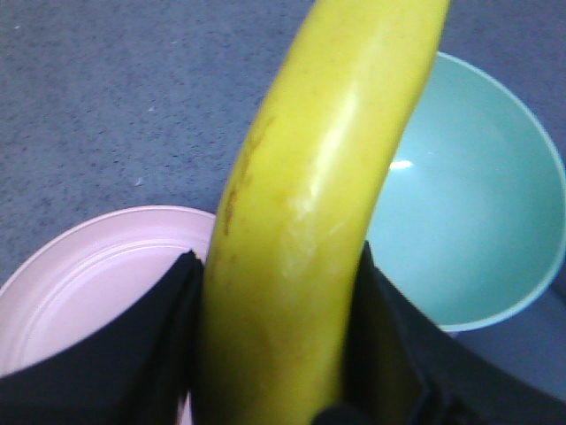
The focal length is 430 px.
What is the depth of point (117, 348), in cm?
7.4
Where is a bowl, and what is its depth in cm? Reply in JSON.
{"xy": [466, 234], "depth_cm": 32.4}
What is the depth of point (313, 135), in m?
0.10
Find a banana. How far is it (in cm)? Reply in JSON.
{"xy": [303, 186], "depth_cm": 9.6}
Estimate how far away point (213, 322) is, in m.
0.10
